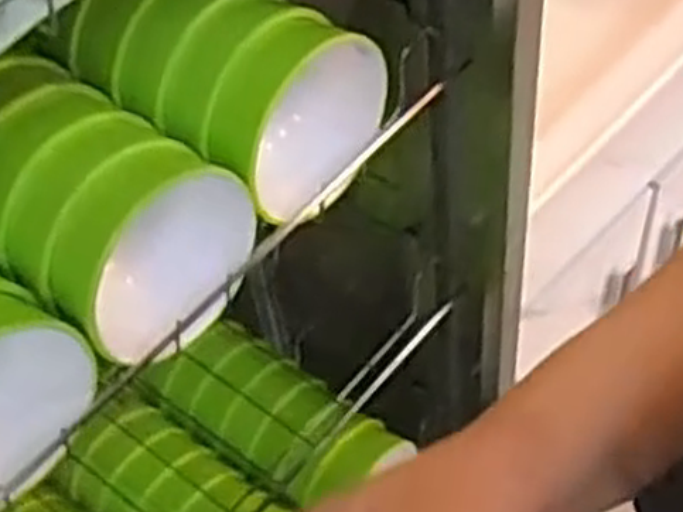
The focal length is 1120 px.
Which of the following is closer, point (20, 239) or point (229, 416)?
point (20, 239)

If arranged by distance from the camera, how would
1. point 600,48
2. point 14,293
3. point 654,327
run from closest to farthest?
point 654,327
point 14,293
point 600,48

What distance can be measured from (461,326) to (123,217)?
511 mm

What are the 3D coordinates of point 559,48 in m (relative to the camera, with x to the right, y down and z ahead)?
(0.257, -0.243, 1.330)

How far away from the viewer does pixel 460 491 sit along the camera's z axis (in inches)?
14.56

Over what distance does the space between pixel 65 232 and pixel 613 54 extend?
3.047 ft

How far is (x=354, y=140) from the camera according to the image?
656 mm

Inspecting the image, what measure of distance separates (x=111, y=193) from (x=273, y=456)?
42.1cm

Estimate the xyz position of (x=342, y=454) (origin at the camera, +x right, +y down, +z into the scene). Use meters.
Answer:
(0.001, 0.173, 0.967)

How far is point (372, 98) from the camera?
0.647 metres

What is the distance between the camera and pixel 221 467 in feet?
3.185

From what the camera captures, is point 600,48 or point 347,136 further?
point 600,48

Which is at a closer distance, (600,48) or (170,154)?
(170,154)

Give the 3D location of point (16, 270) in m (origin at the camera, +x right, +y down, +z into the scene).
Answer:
(-0.162, 0.008, 0.566)

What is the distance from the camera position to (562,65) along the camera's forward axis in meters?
1.334

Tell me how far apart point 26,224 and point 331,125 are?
184mm

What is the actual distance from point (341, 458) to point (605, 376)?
1.963ft

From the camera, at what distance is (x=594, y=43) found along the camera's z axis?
131.6cm

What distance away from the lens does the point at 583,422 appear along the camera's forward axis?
1.248 ft

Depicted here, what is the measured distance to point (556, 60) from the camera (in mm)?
1329

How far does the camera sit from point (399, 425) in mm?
1024

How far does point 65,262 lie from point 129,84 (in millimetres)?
123

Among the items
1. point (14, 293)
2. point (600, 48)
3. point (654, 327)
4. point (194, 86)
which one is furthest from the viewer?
point (600, 48)
